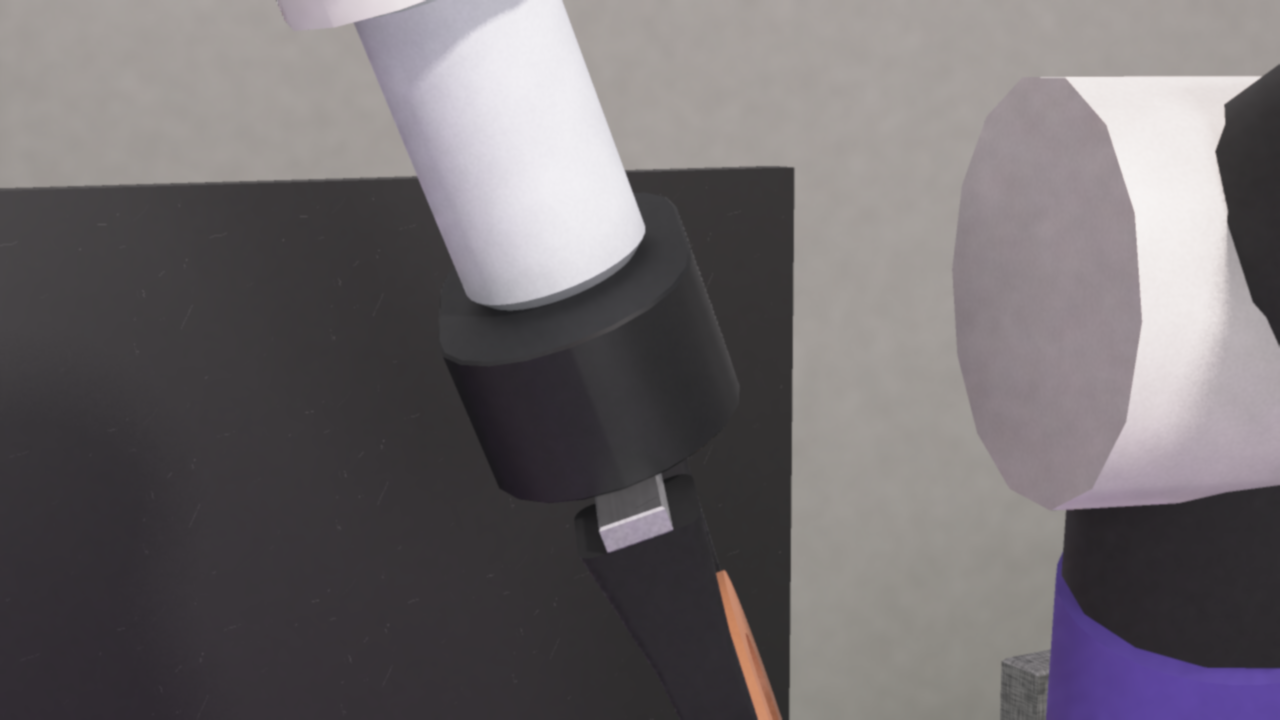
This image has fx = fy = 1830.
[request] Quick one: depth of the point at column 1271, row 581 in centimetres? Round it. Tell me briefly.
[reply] 36 cm from the camera.
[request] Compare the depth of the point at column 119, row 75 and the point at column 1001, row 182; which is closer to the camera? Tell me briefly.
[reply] Should be the point at column 1001, row 182.
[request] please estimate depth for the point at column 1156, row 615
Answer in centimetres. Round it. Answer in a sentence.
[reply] The point at column 1156, row 615 sits about 37 cm away.
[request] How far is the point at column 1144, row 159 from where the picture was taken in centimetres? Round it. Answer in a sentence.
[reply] The camera is 32 cm from the point at column 1144, row 159.
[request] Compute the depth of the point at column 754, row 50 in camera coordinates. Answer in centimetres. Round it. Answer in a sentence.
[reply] Its depth is about 321 cm.
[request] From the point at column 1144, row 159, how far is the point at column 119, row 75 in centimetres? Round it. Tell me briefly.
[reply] Roughly 271 cm in a straight line.
